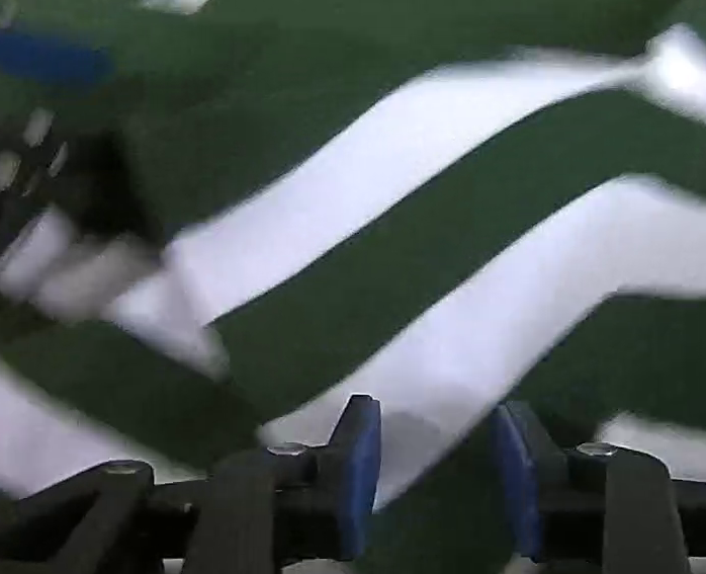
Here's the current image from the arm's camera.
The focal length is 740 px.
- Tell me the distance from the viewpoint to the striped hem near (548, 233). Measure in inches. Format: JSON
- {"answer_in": 6.9}
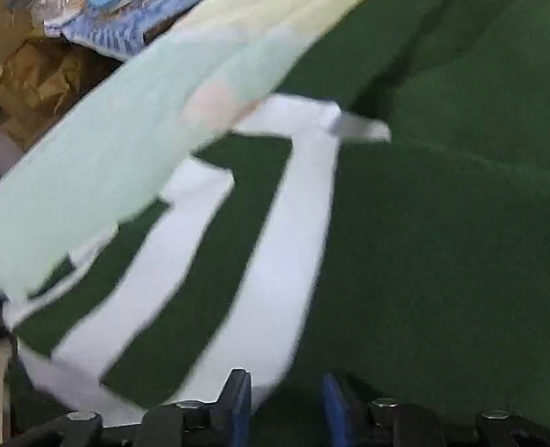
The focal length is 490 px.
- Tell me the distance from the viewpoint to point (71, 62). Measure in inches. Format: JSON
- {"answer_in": 50.5}
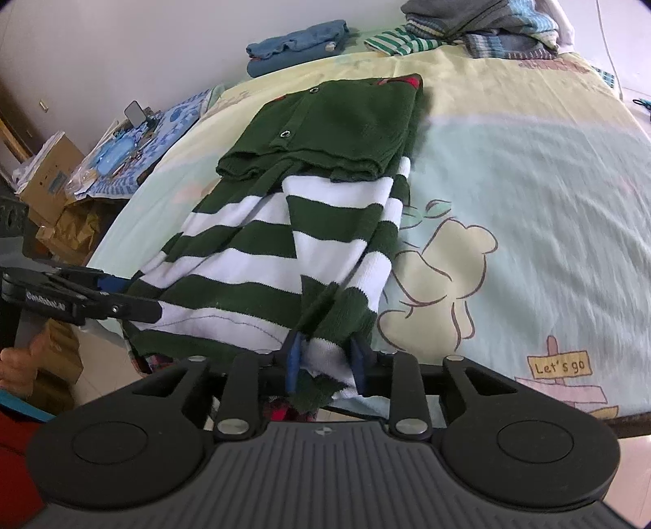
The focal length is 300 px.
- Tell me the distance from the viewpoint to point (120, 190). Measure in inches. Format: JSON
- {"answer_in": 24.5}
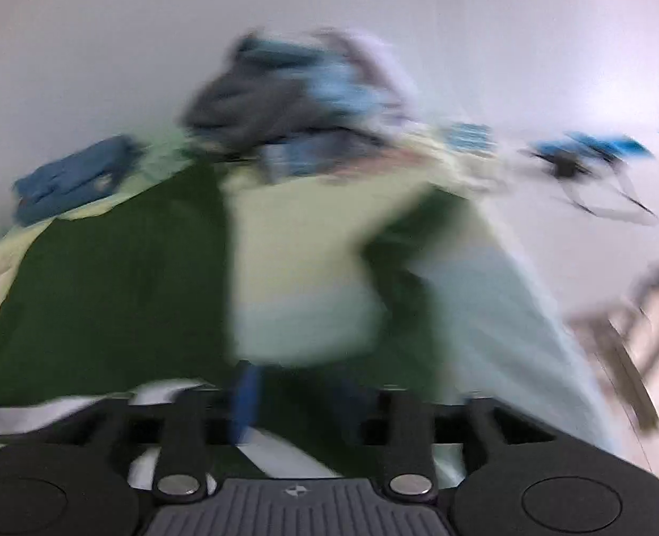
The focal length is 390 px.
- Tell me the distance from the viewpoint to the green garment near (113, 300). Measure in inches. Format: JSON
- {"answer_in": 13.9}
